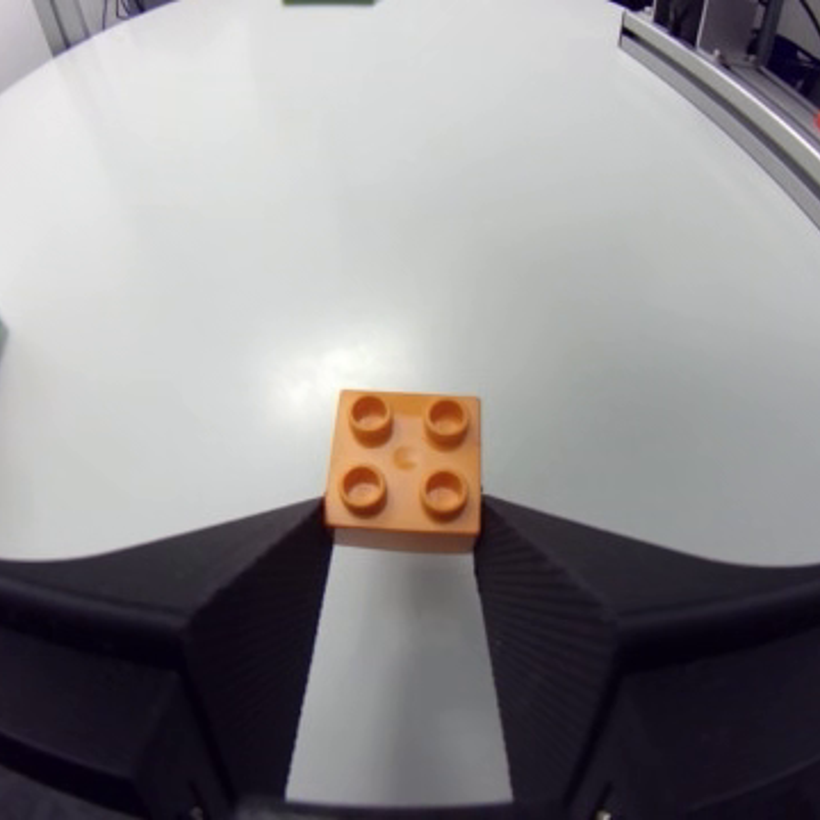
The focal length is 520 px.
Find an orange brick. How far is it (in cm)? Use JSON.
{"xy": [404, 488], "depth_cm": 10.2}
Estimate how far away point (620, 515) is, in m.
0.15
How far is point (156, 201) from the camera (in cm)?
26.9
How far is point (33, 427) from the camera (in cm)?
18.5
